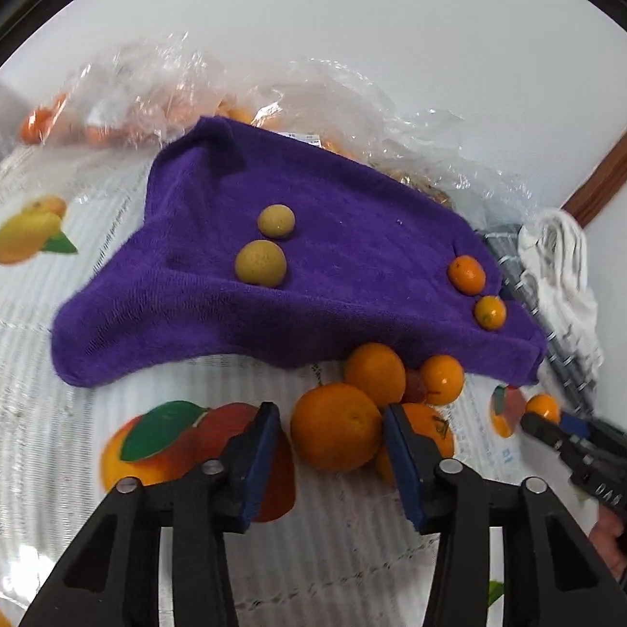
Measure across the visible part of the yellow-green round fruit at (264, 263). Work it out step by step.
True span ~ 2.7 cm
Edges: (235, 259), (286, 266)
Apparent span = sqrt((286 - 235)**2 + (266 - 259)**2) = 51 px
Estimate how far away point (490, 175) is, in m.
0.32
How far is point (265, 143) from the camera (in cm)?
22.8
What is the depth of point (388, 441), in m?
0.11
